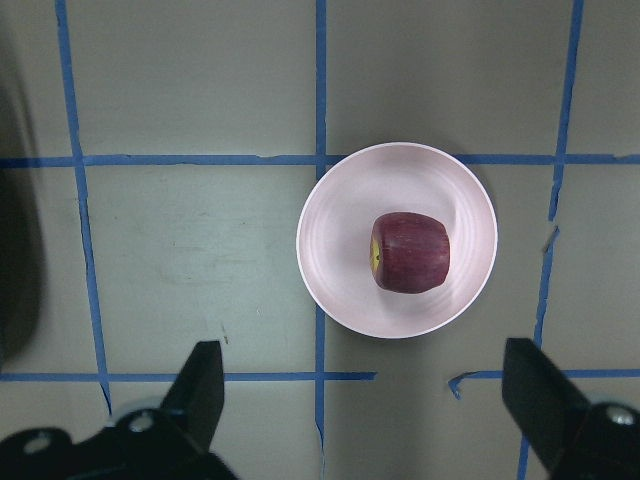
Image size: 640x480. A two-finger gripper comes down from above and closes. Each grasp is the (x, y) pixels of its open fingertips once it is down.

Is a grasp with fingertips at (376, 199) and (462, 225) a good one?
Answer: No

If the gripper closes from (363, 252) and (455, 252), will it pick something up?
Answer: Yes

